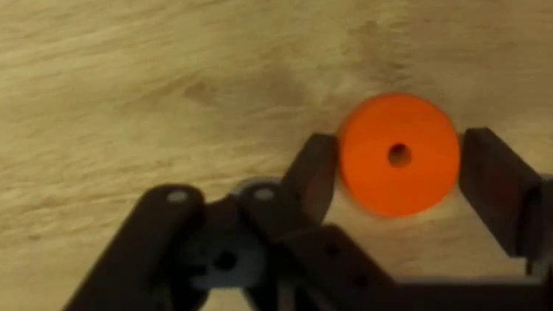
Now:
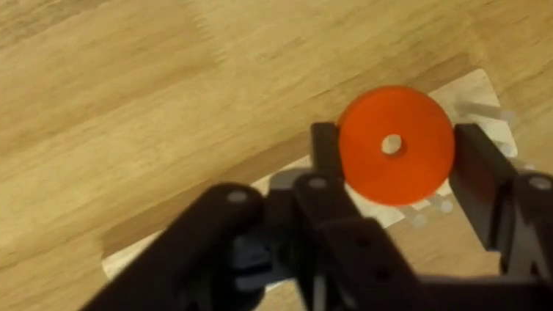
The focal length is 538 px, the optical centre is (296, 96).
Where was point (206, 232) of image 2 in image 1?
on the gripper
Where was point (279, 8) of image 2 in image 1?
hidden
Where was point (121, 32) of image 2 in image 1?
hidden
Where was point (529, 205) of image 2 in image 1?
on the gripper
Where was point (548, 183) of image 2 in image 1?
on the gripper
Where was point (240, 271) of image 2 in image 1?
on the gripper
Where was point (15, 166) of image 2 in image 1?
out of view
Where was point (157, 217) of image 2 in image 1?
out of view
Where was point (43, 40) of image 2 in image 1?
hidden
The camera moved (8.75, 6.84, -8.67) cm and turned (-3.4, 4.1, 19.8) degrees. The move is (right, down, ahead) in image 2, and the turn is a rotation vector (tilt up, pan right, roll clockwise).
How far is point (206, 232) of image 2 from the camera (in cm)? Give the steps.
Match in image 1: it moves with the camera, so can't triangulate
Estimated depth ≈ 10.6 cm
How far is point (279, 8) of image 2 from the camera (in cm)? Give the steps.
Match in image 1: hidden, so can't triangulate
Estimated depth ≈ 27.1 cm
